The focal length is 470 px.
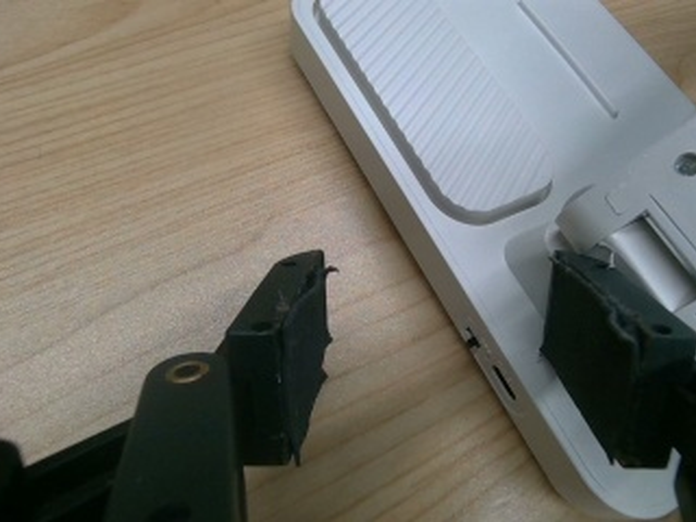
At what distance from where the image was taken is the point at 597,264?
8.4 cm

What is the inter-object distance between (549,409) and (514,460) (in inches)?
1.15

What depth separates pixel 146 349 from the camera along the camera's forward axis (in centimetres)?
11.2

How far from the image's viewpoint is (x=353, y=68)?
13.1 cm

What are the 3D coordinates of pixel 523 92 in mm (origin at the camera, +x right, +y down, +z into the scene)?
(49, -47, 128)

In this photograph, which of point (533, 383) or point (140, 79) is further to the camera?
point (140, 79)

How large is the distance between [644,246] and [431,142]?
0.194ft

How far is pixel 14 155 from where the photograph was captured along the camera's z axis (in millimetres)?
130

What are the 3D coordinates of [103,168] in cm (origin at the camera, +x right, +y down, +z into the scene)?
(-6.4, -2.5, 13.1)

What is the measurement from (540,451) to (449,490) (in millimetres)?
23

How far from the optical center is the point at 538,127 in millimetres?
122

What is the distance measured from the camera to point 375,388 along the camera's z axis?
0.11m

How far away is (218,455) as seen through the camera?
2.12 inches

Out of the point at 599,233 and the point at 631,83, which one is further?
the point at 631,83

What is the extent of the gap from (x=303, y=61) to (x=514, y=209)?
0.08 metres

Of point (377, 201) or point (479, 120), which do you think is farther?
point (377, 201)

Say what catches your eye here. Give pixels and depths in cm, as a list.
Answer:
- white stand (453, 120): 11.3 cm

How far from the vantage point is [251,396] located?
0.07 meters
